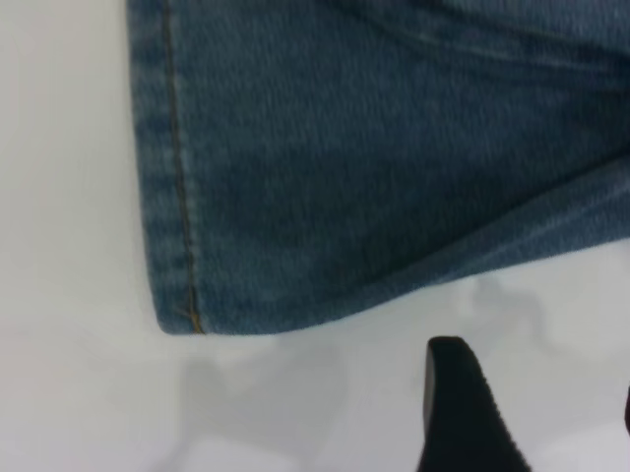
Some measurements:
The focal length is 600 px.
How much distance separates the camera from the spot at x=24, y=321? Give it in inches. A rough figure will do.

Roughly 7 inches

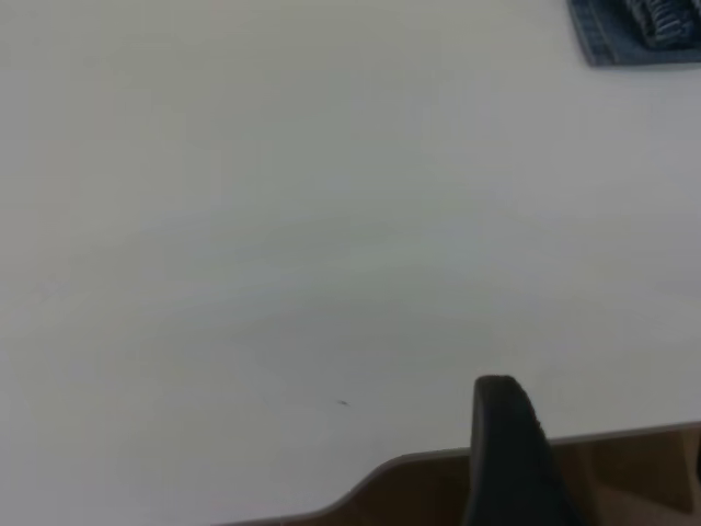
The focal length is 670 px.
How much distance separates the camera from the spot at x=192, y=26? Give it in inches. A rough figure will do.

Roughly 21 inches

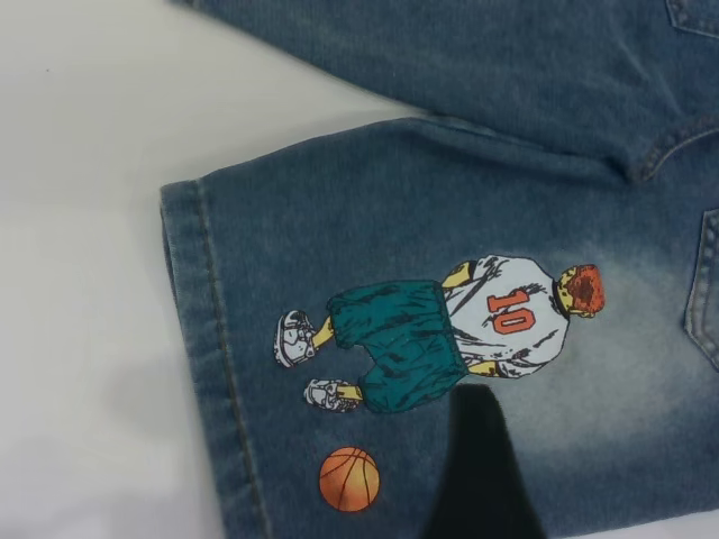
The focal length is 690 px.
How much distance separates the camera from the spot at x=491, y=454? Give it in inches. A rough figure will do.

Roughly 4 inches

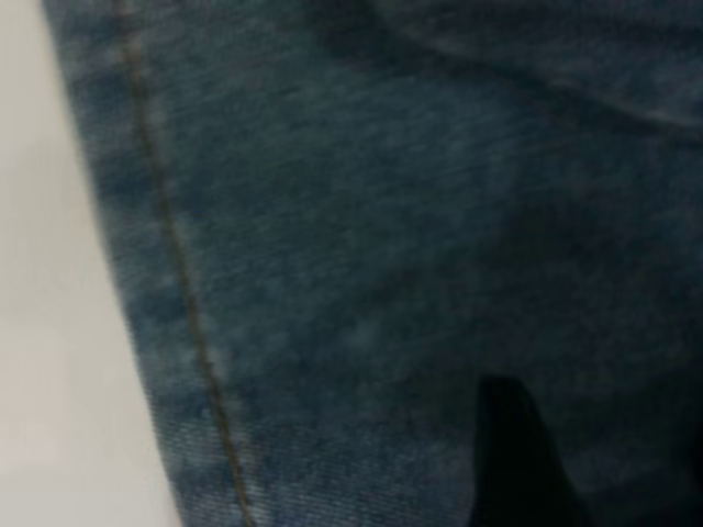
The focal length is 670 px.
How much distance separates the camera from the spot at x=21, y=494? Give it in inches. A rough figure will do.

Roughly 6 inches

